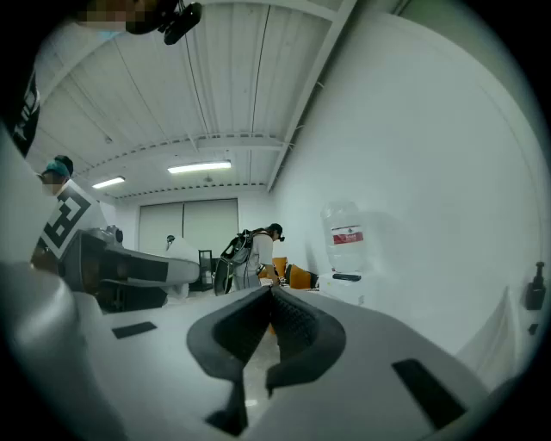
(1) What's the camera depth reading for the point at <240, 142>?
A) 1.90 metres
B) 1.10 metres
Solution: A
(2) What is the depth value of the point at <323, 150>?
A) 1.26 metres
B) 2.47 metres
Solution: A
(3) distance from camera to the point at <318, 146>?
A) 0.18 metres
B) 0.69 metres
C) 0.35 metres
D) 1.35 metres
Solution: D
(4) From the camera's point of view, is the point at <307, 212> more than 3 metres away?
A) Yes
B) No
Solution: B
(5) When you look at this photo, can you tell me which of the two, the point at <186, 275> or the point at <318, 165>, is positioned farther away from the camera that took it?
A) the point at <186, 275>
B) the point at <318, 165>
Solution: B
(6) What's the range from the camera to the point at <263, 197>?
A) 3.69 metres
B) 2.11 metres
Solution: A
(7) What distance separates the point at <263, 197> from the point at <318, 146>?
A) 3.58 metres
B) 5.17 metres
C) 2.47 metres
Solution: C
